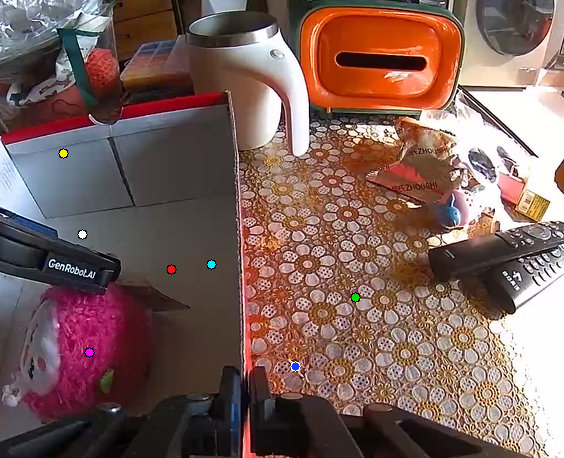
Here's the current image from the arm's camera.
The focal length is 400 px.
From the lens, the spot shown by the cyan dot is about 311 mm away.
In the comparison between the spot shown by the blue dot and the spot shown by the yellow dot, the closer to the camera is the spot shown by the blue dot.
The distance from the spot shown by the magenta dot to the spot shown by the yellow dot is 196 mm.
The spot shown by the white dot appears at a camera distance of 339 mm.
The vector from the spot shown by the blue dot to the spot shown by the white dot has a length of 225 mm.
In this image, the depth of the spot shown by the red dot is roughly 310 mm.
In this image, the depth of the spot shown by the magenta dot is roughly 181 mm.
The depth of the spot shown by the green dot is 293 mm.
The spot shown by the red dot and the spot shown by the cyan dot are 32 mm apart.
